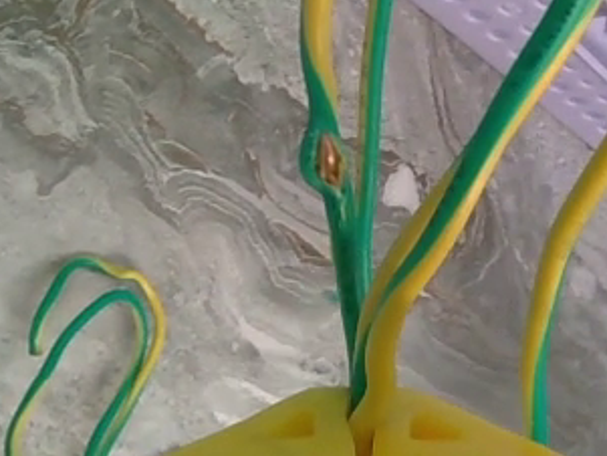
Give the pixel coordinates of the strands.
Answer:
(394,259)

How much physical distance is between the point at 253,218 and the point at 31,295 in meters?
0.070

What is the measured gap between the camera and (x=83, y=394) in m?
0.206

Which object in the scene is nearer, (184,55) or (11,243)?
(11,243)

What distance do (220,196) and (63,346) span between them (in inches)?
2.40

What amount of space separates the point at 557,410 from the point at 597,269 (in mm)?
74

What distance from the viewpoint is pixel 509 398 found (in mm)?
329

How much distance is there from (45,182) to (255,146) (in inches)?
2.64

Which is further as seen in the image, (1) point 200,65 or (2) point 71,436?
(1) point 200,65

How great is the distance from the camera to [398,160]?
0.287 metres

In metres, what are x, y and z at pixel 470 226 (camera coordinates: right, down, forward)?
(0.067, -0.001, 0.315)

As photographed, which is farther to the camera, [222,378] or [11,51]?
[222,378]

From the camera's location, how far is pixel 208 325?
23.1 cm

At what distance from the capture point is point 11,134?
0.194 meters

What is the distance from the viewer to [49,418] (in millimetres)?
200

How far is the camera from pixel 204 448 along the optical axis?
0.259 ft

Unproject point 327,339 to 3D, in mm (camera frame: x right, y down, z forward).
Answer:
(8, 36, 262)

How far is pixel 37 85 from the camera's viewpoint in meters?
0.198
